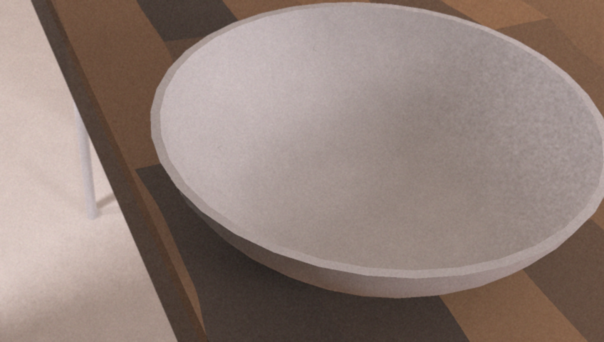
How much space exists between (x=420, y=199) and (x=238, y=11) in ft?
0.494

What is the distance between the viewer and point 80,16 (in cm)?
41.9

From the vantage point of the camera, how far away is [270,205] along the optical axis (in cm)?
32.0

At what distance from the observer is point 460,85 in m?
0.355

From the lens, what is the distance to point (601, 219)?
0.330m

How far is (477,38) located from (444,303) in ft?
0.361

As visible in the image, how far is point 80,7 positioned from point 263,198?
0.520 feet

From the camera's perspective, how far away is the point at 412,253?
30.6 cm

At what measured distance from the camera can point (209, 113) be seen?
330 mm

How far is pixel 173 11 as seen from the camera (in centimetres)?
42.7

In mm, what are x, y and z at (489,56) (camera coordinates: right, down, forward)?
(70, -43, 350)

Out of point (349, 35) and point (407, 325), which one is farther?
point (349, 35)

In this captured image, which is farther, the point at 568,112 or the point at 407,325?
the point at 568,112

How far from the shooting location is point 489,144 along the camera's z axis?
1.121 ft

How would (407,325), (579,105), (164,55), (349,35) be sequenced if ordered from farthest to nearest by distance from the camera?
(164,55) → (349,35) → (579,105) → (407,325)

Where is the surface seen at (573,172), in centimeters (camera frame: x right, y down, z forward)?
(8.9, 0.1, 30.6)

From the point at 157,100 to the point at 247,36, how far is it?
57mm

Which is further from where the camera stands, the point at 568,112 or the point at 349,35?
the point at 349,35

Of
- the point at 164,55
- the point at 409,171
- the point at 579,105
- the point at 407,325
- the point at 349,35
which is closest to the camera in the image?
the point at 407,325

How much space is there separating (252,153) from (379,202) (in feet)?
0.162

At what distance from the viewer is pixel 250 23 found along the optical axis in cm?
34.6

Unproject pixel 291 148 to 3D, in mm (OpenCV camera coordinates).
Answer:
(-4, -8, 345)

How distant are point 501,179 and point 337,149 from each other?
61 mm
